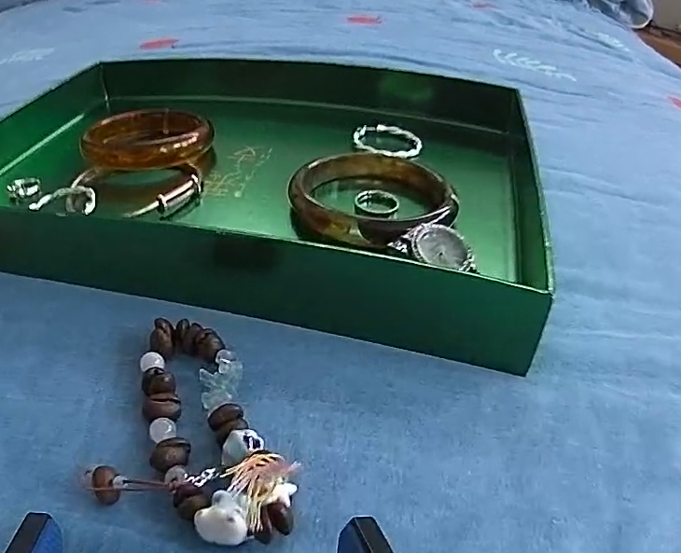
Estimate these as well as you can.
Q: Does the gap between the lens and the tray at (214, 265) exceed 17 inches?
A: No
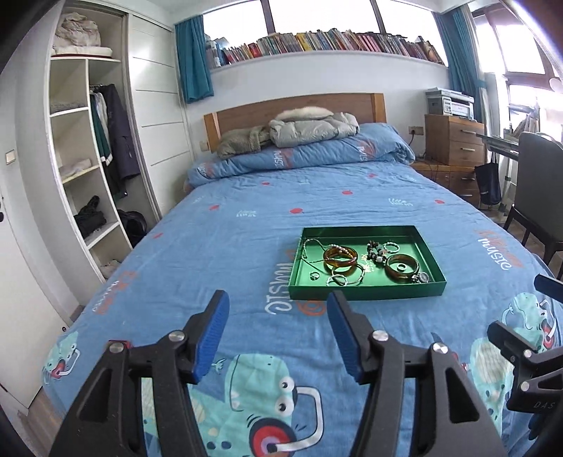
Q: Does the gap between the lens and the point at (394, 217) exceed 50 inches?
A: No
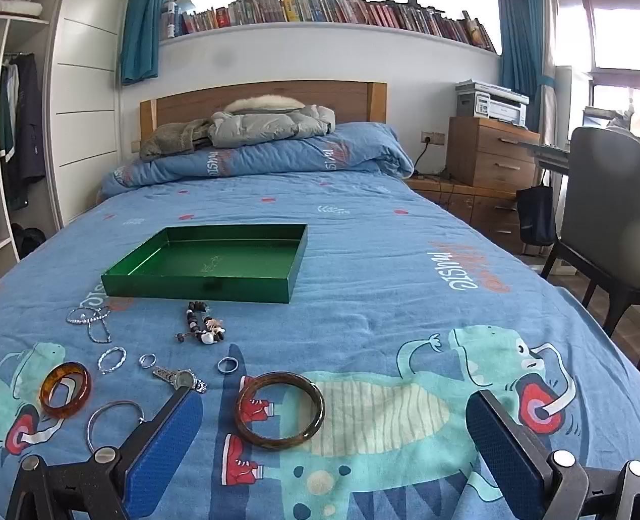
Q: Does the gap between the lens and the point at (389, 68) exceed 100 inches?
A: No
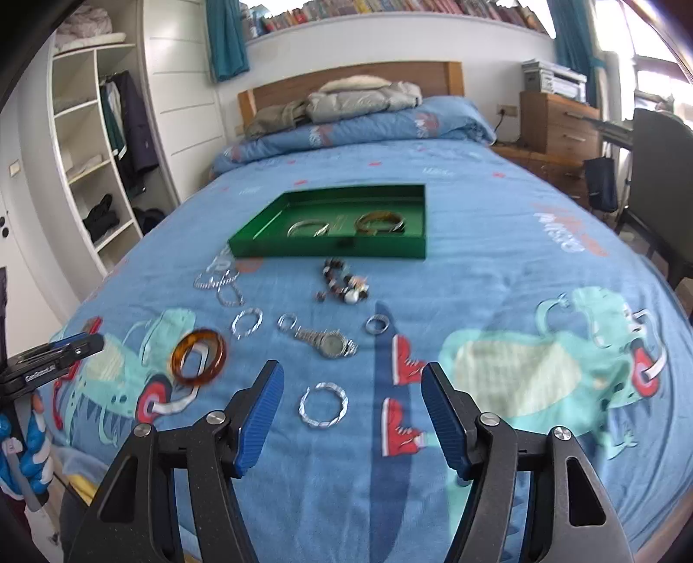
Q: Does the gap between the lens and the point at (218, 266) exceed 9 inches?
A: Yes
